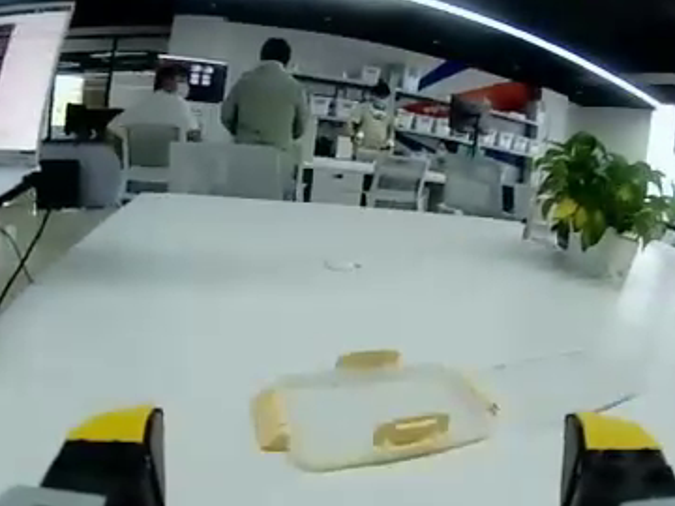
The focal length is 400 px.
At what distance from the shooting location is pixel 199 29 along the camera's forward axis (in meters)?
4.938

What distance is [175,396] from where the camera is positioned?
0.984 feet

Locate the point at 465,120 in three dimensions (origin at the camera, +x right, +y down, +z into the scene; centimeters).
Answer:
(152.1, -157.3, 436.7)

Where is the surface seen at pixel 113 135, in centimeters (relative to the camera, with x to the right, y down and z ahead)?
(-135.9, -67.8, 203.2)

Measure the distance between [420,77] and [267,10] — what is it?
2691mm

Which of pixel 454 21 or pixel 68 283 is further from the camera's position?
pixel 454 21

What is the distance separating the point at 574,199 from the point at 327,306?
24.11 inches

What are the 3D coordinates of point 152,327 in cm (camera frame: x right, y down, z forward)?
(-20.5, 8.3, 40.0)

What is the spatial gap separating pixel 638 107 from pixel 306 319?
7.139m

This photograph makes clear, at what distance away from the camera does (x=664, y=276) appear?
878mm

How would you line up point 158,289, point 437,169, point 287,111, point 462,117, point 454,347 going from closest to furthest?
1. point 454,347
2. point 158,289
3. point 287,111
4. point 437,169
5. point 462,117

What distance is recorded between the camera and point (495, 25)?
4079 mm

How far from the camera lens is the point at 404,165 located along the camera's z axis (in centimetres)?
330.1

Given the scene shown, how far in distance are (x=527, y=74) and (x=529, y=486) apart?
23.587 ft

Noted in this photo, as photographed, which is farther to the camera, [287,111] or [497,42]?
[497,42]

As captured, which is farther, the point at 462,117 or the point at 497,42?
the point at 497,42

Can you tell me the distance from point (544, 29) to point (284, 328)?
527.0 cm

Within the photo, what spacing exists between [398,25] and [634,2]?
3.576 meters

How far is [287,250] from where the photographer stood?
739 millimetres

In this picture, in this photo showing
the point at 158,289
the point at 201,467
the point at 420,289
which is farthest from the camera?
the point at 420,289

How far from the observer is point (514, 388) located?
0.362 metres

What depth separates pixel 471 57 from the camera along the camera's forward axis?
226.42 inches

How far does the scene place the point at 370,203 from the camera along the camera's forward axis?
3307mm
